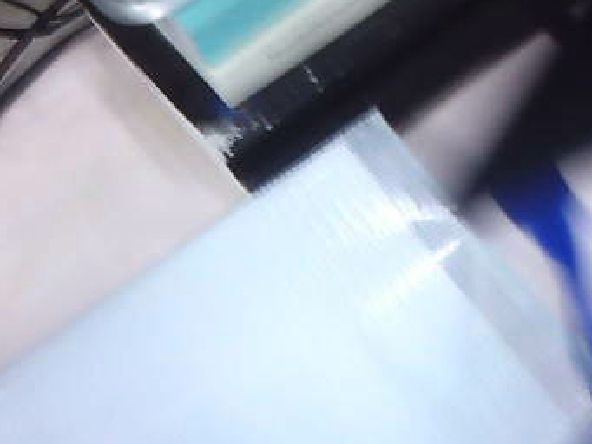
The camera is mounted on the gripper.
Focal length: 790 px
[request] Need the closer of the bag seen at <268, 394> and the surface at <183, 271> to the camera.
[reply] the bag seen at <268, 394>
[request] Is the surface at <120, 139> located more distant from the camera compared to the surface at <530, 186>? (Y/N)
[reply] Y
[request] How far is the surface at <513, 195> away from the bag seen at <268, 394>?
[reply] roughly 0.195 m
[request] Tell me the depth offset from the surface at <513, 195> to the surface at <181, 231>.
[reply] roughly 0.241 m
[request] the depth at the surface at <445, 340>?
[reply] roughly 0.318 m
